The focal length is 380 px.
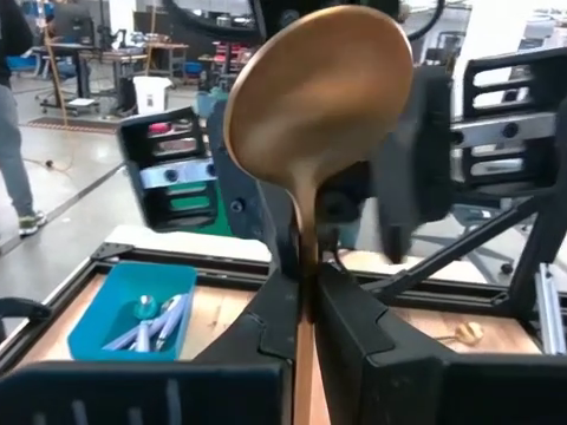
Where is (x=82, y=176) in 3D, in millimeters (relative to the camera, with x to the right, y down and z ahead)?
(-1885, -337, 3491)

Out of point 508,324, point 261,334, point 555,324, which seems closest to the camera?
point 261,334

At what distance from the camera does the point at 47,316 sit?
1.727 ft

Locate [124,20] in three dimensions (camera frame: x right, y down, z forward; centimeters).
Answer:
(-205.8, -248.5, 485.3)

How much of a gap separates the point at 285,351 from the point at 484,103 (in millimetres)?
158

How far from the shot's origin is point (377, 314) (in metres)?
0.074

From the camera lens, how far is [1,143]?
2.230 m

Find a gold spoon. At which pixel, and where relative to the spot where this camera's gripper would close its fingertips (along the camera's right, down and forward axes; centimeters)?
(319,106), offset (0.2, -4.4, -2.2)

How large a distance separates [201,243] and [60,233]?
2237 mm

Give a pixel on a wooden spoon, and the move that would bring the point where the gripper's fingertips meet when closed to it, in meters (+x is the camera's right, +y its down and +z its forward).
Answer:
(304, 236), offset (0.000, -0.014, -0.012)

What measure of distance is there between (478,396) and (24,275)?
2.541m

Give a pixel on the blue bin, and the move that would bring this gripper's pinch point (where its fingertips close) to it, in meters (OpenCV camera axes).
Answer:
(143, 313), offset (-0.217, 0.132, 0.457)

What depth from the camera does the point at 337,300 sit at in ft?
0.264

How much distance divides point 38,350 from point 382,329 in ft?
1.871

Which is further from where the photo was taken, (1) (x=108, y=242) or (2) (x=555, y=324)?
(1) (x=108, y=242)

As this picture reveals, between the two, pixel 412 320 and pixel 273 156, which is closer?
pixel 273 156

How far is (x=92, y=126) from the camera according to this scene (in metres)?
5.020

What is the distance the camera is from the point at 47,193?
3098 mm

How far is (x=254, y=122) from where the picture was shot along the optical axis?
0.288 feet

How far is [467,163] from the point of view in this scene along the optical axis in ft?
0.578
